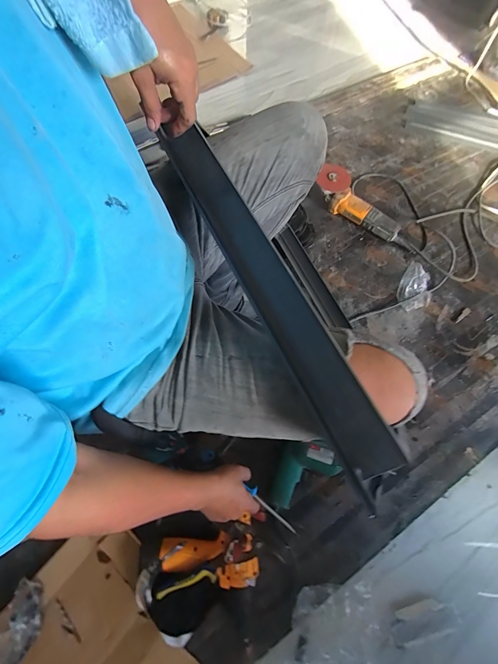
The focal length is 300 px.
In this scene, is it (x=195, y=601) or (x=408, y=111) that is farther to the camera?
(x=408, y=111)

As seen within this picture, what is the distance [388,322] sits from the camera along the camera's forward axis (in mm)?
798

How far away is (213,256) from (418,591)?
0.745m

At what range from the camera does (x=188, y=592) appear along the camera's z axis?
0.524 meters

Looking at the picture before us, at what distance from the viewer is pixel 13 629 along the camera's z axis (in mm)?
507

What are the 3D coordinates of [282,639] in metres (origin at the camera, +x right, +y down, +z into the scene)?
(0.061, 0.548, 0.530)

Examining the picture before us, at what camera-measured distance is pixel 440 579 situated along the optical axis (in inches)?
23.55

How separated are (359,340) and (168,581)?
0.527 metres

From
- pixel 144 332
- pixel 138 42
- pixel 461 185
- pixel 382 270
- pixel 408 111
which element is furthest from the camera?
pixel 408 111

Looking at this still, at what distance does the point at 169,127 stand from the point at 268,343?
12.93 inches

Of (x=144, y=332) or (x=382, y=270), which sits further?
(x=382, y=270)

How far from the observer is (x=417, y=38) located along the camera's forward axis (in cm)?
136.6

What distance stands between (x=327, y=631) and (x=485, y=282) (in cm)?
92.9

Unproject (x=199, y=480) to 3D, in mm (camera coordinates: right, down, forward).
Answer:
(-68, 204, 408)

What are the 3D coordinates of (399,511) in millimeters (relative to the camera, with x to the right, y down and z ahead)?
(308, 369, 611)

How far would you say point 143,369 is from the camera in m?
0.344

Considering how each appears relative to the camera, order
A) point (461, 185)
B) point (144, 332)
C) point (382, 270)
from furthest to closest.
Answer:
point (461, 185)
point (382, 270)
point (144, 332)

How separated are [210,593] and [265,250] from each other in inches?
23.45

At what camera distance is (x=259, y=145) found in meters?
0.435

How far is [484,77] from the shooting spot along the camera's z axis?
1273mm

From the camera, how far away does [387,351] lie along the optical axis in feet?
1.120

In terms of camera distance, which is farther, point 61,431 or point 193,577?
point 193,577

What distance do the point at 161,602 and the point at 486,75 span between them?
2.089 m
